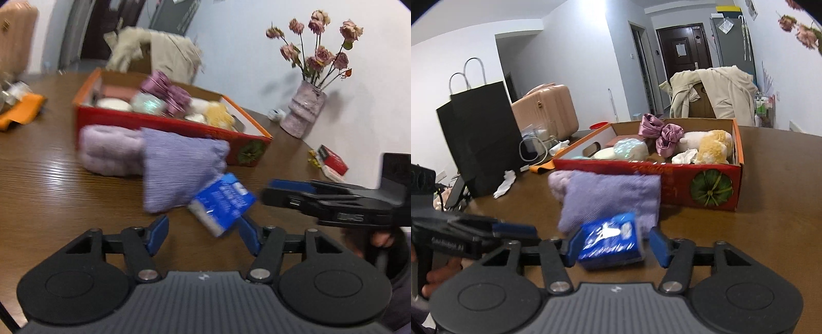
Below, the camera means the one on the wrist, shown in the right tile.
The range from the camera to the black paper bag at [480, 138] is forty-five centimetres.
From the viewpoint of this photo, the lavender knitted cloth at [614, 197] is twenty-five centimetres away.
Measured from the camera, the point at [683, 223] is twenty-four centimetres away.
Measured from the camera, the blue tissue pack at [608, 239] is twenty centimetres away.
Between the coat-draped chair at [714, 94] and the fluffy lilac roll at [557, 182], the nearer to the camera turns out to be the fluffy lilac roll.
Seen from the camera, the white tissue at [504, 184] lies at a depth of forty-nine centimetres.
